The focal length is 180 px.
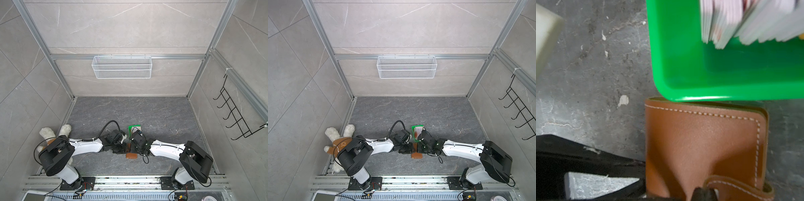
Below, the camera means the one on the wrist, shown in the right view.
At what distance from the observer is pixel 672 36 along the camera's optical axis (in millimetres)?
88

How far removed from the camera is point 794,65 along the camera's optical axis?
85 millimetres

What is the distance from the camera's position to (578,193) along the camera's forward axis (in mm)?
208

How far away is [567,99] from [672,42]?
0.149 metres

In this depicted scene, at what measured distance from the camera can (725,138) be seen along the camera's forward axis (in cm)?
9.4

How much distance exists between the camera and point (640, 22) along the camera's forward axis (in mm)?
139

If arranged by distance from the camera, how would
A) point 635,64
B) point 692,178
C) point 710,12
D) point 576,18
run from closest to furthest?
point 710,12, point 692,178, point 635,64, point 576,18

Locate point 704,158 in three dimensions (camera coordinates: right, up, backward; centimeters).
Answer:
(2.0, -3.1, -10.3)

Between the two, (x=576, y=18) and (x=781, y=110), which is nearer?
(x=781, y=110)

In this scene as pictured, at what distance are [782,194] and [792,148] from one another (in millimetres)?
27

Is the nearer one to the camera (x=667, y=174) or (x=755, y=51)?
(x=755, y=51)

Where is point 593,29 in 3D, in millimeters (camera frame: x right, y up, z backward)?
(-62, 56, -167)

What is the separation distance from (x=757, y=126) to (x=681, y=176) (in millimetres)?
55

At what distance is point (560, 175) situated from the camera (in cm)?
12.5

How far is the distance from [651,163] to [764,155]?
7.2 cm

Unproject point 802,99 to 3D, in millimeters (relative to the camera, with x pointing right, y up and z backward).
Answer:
(70, 0, -87)

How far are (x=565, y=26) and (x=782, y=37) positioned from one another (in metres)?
0.184

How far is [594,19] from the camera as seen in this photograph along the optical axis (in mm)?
164

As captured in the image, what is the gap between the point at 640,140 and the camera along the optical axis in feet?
0.502

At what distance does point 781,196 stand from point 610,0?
176 mm

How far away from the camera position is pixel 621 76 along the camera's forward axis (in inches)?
6.12

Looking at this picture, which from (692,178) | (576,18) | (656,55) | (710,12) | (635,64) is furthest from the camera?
(576,18)

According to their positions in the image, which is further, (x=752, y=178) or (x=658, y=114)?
(x=658, y=114)
